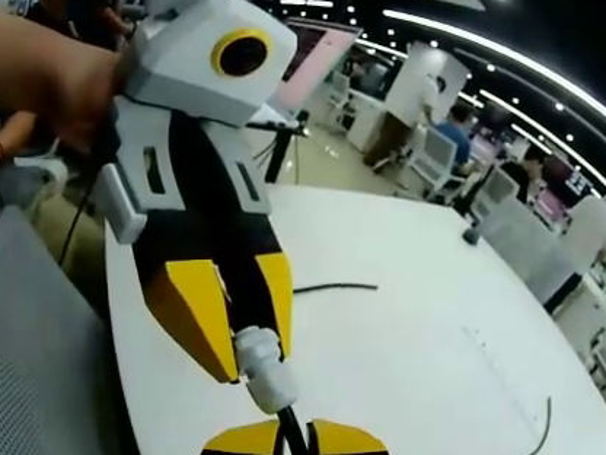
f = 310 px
[request] Give me the depth of point (375, 190). Give it in inches. Return JSON.
[reply] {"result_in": 128.3}
[request] Compute the depth of point (130, 311) in camera coordinates. Give it in inches. Return JSON.
[reply] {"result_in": 11.9}
[request] Is point (501, 260) nearer the camera than point (433, 156) is? Return JSON.
[reply] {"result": true}
[request] how far away is point (344, 164) from the camera in this shot
Give it in inches. Return JSON.
[reply] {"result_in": 140.1}
[request] Does point (498, 368) or point (482, 406) sit farther from the camera? Return JSON.
[reply] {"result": "point (498, 368)"}
[request] distance from point (375, 190) to point (482, 406) (inches)? Return JSON.
[reply] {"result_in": 118.2}
